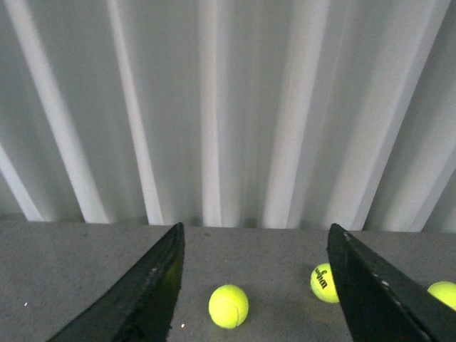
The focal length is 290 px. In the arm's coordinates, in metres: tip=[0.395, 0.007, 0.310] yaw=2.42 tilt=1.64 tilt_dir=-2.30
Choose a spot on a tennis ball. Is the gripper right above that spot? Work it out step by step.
Tennis ball: pixel (229, 302)
Going straight down, the gripper lands: below the image
Error right in the image ~ -0.003 m
Error up in the image ~ 0.238 m
Image right, in the arm's axes = (cos(yaw), sin(yaw)) = (cos(2.42), sin(2.42)) = (-0.751, 0.661)
Image up, in the arm's axes = (-sin(yaw), cos(yaw)) = (-0.661, -0.751)
Move = error right * image right + error up * image up = -0.003 * (-0.751, 0.661) + 0.238 * (-0.661, -0.751) = (-0.155, -0.181) m
New position = tip + move = (0.395, 0.007) + (-0.155, -0.181) = (0.240, -0.174) m
Distance to move = sqrt((-0.155)**2 + (-0.181)**2) = 0.238 m
Lined up (within 0.02 m)? 0.238 >= 0.02, so no
